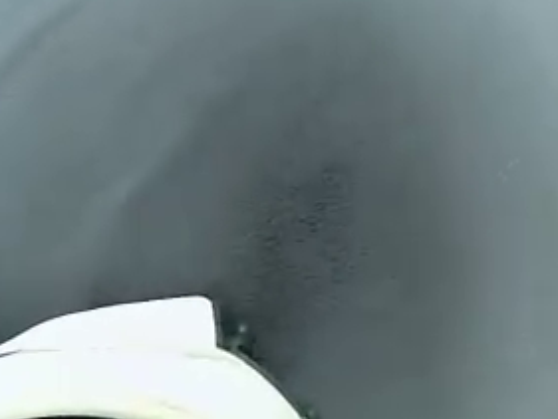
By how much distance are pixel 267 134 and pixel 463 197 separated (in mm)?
95

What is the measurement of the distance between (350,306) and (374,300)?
0.036 ft

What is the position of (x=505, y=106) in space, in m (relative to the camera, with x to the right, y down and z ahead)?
(0.115, -0.059, 0.192)

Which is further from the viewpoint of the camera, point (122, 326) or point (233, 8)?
point (233, 8)

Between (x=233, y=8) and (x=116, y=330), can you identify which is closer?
(x=116, y=330)

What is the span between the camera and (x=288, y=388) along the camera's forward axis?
16.7cm

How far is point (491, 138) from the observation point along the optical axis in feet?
0.619

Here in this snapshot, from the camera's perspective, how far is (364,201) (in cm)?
18.1

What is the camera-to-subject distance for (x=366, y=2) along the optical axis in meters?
0.200

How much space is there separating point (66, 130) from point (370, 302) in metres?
0.165

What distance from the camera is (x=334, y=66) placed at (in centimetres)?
19.2

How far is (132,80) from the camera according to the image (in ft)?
0.622

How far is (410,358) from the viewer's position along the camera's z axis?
0.170 meters

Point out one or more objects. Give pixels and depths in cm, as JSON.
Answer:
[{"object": "white shoe", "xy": [20, 396], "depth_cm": 7.3}, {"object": "dark table", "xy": [326, 96], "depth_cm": 19.0}]

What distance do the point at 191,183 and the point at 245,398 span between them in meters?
0.115

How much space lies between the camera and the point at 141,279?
0.572ft

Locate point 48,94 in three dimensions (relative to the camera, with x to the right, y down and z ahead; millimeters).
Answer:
(-118, -64, 188)
